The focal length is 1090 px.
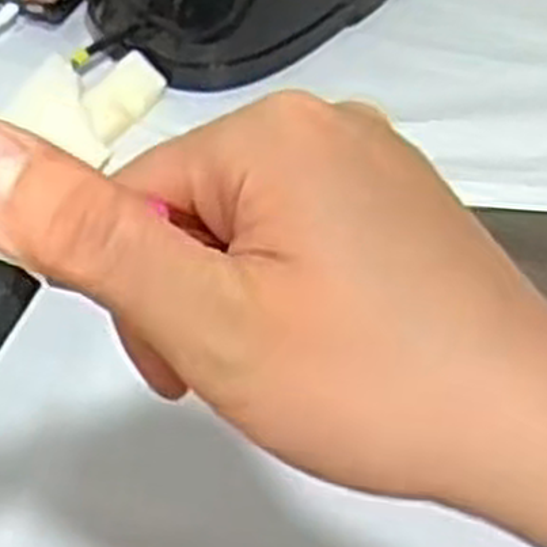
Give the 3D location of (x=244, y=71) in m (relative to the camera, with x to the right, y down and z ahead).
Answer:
(-0.018, -0.138, 0.768)

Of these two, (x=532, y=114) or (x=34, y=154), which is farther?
(x=532, y=114)

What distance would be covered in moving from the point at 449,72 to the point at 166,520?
0.377 meters

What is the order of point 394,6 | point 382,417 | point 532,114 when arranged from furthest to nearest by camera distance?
point 394,6, point 532,114, point 382,417

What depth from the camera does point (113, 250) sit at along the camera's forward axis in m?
0.192

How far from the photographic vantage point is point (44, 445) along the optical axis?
563 millimetres

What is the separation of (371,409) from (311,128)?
57 mm

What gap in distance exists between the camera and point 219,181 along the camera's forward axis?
0.218 meters

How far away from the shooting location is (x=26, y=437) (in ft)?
1.860

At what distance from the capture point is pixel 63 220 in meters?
0.191

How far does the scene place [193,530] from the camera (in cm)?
52.6

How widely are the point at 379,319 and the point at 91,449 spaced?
396 millimetres

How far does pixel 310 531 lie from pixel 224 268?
1.160ft

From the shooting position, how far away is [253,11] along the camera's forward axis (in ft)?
2.492

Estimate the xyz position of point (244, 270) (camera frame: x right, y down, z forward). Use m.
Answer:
(-0.005, 0.000, 0.196)

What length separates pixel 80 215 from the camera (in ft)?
0.626

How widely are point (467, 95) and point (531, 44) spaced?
8.3 cm

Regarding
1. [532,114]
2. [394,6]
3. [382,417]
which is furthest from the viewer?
[394,6]

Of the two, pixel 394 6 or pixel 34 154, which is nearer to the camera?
pixel 34 154

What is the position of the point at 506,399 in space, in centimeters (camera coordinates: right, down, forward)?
(4.2, 2.3, 19.2)

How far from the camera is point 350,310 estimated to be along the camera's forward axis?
194 millimetres
